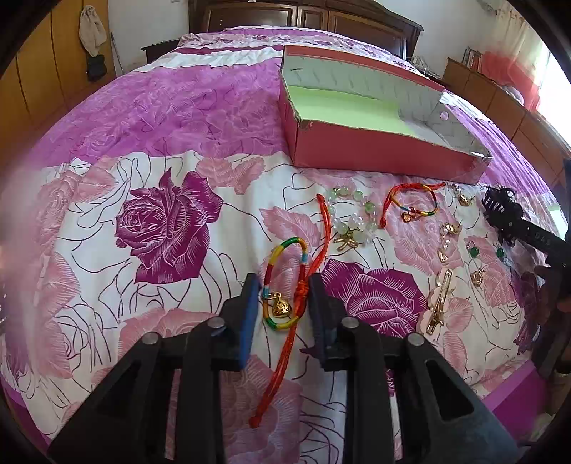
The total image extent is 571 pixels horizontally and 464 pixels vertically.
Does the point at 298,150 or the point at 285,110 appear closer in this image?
the point at 298,150

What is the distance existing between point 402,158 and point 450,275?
11.2 cm

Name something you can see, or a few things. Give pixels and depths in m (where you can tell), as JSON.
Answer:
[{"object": "gold charm", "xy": [282, 307], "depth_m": 0.107}, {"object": "green bead bracelet", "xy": [352, 218]}, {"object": "pink flower hair clip", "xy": [439, 303], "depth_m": 0.113}, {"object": "floral bedspread", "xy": [161, 221], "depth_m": 0.136}, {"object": "red open box", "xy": [375, 150], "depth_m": 0.167}]

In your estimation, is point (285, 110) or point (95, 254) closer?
point (95, 254)

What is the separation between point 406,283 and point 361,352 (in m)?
0.089

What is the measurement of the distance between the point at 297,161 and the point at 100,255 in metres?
0.170

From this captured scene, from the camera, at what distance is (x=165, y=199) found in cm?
14.6

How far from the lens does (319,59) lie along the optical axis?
222 millimetres

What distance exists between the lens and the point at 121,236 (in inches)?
4.93

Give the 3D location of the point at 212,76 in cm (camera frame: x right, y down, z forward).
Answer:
(-13.3, -29.2, 33.6)

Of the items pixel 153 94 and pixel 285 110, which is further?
pixel 153 94

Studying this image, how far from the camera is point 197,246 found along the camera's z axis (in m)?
0.126

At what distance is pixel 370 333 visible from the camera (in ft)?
0.214

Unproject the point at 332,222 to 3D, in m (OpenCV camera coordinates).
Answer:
(0.035, -0.003, 0.148)

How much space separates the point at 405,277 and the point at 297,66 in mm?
273

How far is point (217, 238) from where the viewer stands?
0.130 meters

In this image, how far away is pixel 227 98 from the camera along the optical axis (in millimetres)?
257

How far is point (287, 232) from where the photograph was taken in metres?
0.136
